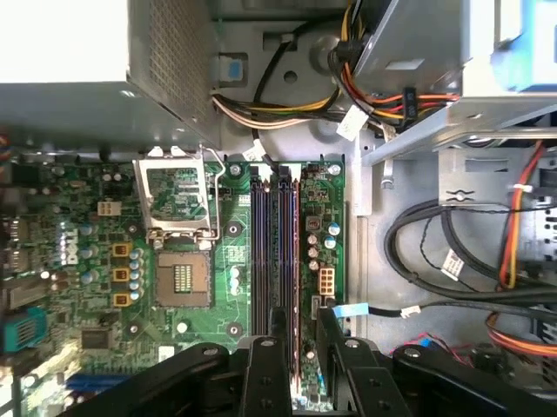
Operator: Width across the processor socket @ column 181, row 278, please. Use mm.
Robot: Something like 40 mm.
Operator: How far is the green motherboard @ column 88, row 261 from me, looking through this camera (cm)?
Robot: It's about 25.7 cm away.
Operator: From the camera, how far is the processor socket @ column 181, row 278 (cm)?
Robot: Depth: 25.5 cm.
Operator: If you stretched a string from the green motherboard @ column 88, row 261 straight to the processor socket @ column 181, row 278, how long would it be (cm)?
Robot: Roughly 7.2 cm in a straight line.
